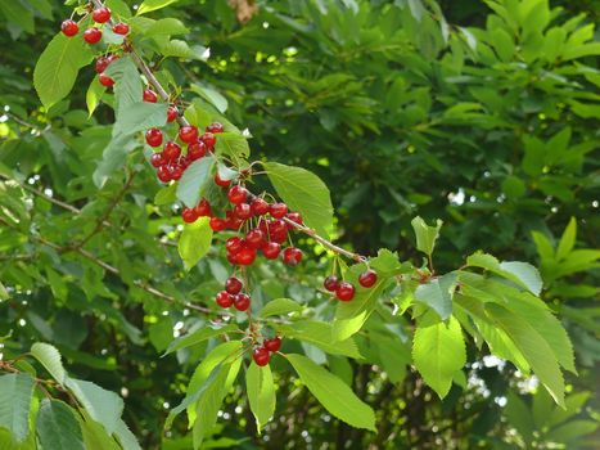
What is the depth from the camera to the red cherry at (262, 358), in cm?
112.6
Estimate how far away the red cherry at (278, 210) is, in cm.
106.2
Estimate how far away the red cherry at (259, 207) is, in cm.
104.4
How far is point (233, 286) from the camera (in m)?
1.161
